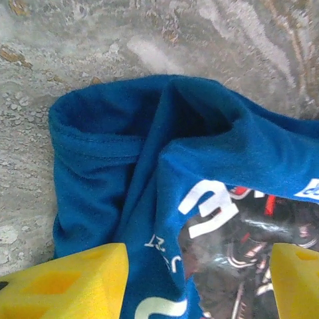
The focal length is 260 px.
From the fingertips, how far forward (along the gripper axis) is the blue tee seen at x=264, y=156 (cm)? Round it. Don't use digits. Two centimetres.
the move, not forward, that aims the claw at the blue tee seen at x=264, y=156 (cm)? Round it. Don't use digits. Three centimetres to the right, then three centimetres up.
